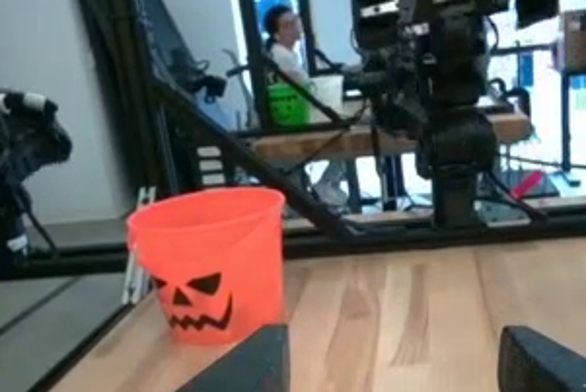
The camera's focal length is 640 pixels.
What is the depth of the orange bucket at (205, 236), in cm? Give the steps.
Physical size ≈ 12.3 cm
Opposite edges: (143, 266), (281, 266)
Apparent size = 281 − 143 = 138 px
Distance from the camera = focal length × physical size ÷ apparent size = 640 × 12.3 ÷ 138 = 57.0 cm
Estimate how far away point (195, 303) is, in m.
0.567
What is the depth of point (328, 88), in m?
2.353
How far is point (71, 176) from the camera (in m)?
4.326
